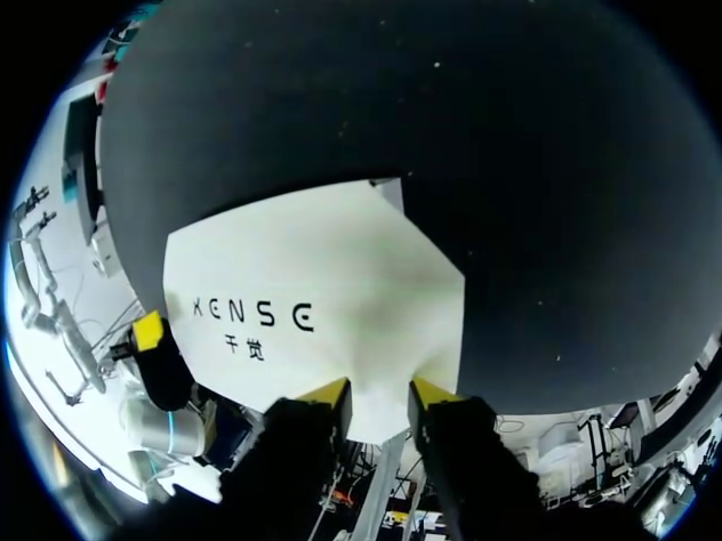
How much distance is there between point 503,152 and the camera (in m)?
0.10

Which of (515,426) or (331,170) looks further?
(515,426)

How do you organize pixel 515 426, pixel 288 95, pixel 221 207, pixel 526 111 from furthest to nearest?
pixel 515 426, pixel 221 207, pixel 288 95, pixel 526 111

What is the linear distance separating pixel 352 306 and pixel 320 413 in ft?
0.16

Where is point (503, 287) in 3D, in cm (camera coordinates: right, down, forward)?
(8.8, 0.9, 12.9)

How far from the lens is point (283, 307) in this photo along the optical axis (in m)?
0.12

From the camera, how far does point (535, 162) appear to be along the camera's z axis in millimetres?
91

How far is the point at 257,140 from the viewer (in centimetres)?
13.8

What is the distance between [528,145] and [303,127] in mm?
128

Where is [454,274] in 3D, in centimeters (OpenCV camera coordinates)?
(3.9, 0.1, 9.5)

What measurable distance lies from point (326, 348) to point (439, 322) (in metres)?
0.06

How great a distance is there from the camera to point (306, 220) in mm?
113

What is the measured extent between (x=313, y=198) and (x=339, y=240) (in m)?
0.03

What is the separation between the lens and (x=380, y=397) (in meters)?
0.11

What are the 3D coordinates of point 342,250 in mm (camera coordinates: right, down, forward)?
(-8, -9, 104)

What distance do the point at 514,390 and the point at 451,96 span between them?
0.23 meters

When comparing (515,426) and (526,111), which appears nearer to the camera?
(526,111)

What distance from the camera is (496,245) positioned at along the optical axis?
0.395 ft

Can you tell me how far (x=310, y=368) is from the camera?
0.403ft

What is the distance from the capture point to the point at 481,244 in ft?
0.41

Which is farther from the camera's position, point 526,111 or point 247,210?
point 247,210

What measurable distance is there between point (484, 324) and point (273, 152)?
0.18 meters

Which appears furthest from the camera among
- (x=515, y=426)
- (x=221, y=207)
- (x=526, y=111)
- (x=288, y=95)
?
(x=515, y=426)
